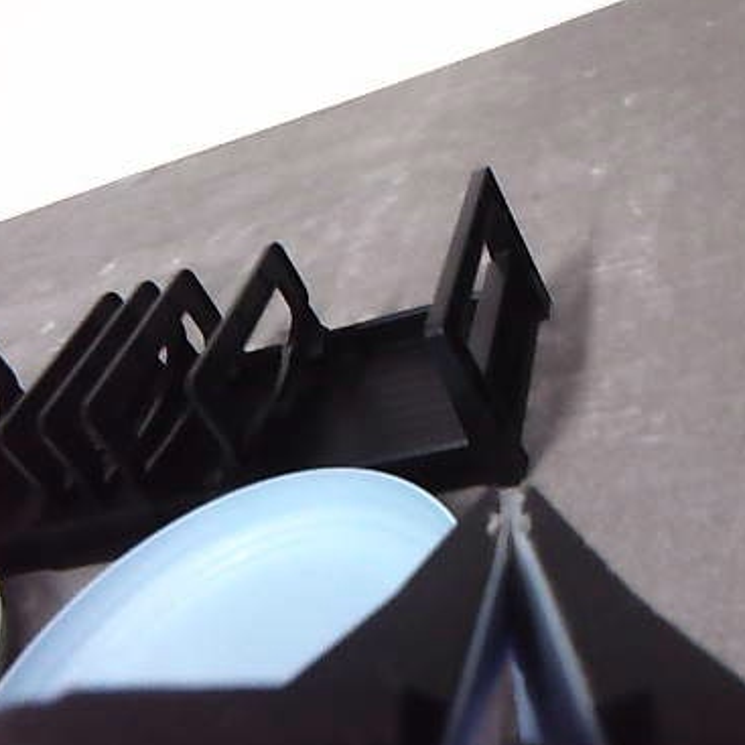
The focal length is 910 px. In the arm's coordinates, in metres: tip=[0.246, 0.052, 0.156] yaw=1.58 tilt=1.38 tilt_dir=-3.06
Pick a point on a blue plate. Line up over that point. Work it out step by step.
Blue plate: at (234, 591)
Where the gripper would land: below the image
Offset right in the image ≈ -0.147 m
Offset up in the image ≈ 0.127 m
Image right, in the arm's axes = (cos(yaw), sin(yaw)) = (cos(1.58), sin(1.58)) = (-0.009, 1.000)
Image up, in the arm's axes = (-sin(yaw), cos(yaw)) = (-1.000, -0.009)
Move = offset right · image right + offset up · image up = -0.147 · (-0.009, 1.000) + 0.127 · (-1.000, -0.009) = (-0.126, -0.148) m
Goal = tip + move = (0.246, 0.052) + (-0.126, -0.148) = (0.120, -0.096) m
Distance to move = √((-0.126)² + (-0.148)²) = 0.194 m
Lined up already (within 0.02 m)? 0.194 ≥ 0.02, so no
